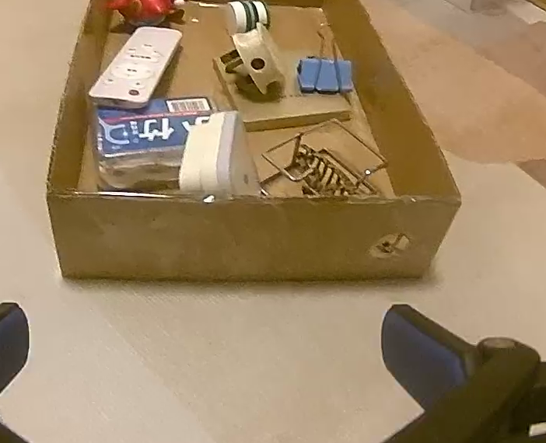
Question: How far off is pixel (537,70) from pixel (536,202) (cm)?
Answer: around 21.2 cm

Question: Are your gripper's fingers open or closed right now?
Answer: The gripper is open, with its two fingers wide apart at the left and right edges of the view.

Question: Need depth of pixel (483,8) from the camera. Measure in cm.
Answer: around 62.3 cm

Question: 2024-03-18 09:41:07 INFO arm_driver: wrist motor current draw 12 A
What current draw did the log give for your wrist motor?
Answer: The log gave a wrist motor current draw of 12 A.

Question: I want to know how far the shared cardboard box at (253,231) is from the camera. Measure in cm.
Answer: around 28.8 cm

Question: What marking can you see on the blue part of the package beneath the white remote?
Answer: It has large white characters printed on it, with a barcode near the top edge.

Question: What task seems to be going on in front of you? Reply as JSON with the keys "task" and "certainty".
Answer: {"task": "picking an item out of a container of small objects or placing one into it", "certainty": "low"}

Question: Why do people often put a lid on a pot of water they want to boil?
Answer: A lid traps heat and steam, so the water comes to the boil faster.

